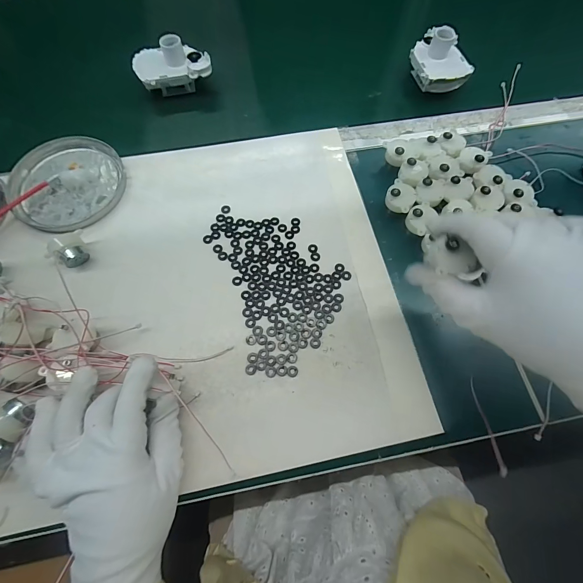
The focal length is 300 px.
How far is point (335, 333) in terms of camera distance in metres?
0.305

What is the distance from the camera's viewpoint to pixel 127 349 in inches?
11.45

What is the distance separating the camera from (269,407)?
0.278 metres

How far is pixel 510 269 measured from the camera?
7.22 inches

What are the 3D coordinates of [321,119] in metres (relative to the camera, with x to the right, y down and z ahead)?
(0.042, -0.246, 0.430)

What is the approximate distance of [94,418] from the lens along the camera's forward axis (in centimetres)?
23.1

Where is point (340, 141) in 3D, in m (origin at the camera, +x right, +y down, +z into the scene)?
(0.064, -0.198, 0.398)

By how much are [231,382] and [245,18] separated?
57.8cm

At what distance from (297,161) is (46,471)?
386 mm

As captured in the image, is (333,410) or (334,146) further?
(334,146)

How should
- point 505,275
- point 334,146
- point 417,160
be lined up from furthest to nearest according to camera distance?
point 334,146, point 417,160, point 505,275

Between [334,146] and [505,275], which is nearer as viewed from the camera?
[505,275]

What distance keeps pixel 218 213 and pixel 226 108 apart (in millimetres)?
186

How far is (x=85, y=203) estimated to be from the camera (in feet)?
1.183

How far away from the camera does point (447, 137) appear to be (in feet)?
1.192

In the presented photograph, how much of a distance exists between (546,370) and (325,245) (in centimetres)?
22.0

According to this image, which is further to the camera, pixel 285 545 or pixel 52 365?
pixel 285 545

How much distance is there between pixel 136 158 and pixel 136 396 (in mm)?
295

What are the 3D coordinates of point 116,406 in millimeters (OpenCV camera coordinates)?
(-136, 89, 235)

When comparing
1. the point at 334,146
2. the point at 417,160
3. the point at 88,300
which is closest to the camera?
the point at 88,300

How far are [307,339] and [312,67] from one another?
43.0 cm

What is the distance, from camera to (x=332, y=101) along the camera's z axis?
44.6cm

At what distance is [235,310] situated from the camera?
1.025ft
